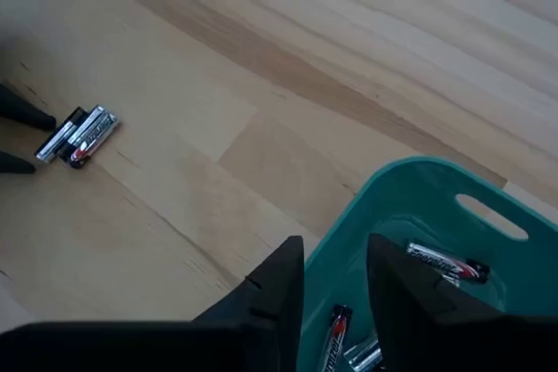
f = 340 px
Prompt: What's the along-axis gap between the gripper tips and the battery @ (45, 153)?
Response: 12.2 cm

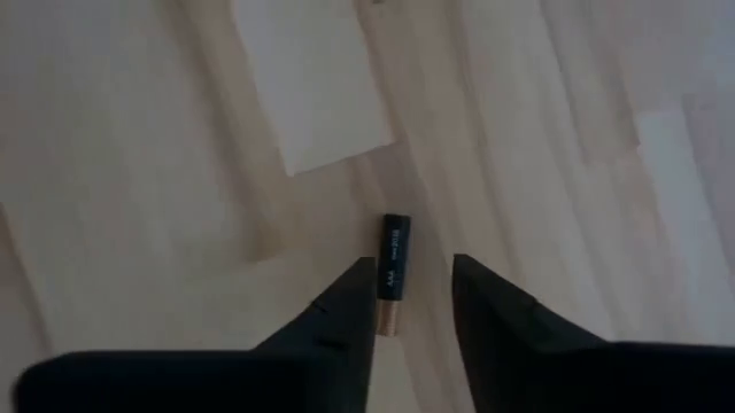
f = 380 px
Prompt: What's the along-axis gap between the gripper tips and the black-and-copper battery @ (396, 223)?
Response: 2.7 cm

